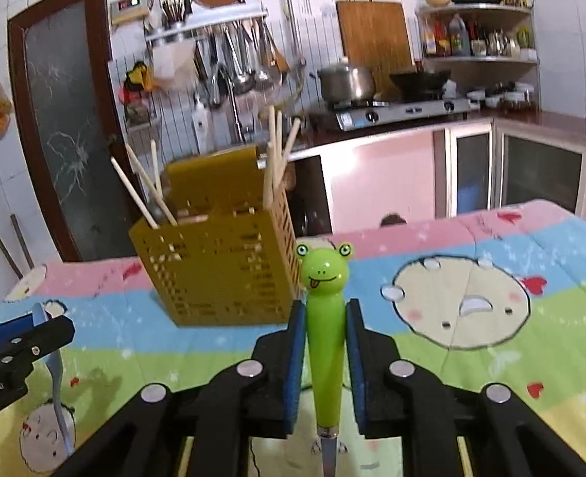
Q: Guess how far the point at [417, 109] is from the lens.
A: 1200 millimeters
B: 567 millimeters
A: A
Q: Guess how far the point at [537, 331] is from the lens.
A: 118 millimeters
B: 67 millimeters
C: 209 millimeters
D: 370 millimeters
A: C
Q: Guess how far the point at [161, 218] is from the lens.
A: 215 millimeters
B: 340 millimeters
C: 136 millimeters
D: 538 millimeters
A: B
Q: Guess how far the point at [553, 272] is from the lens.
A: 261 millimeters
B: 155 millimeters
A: A
